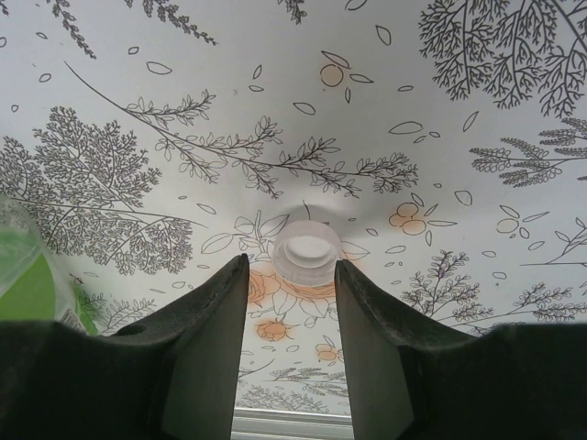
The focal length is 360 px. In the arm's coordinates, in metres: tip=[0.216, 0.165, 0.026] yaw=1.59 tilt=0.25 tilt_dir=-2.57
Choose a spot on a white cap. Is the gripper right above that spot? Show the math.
White cap: at (304, 254)
Going straight down, the gripper lands at: (296, 241)
Gap right in the picture ~ 0.004 m
Gap up in the picture ~ -0.009 m
Picture right, in the arm's axes = (cos(yaw), sin(yaw)) = (cos(1.59), sin(1.59)) = (-0.019, 1.000)
Picture up, in the arm's axes = (-sin(yaw), cos(yaw)) = (-1.000, -0.019)
Move = gap right * picture right + gap up * picture up = 0.004 * (-0.019, 1.000) + (-0.009) * (-1.000, -0.019) = (0.009, 0.004) m
Goal = tip + move = (0.216, 0.165) + (0.009, 0.004) = (0.225, 0.169) m
Length of the move = sqrt(0.009**2 + 0.004**2) = 0.010 m
Lined up (within 0.02 m)? 0.010 < 0.02, so yes
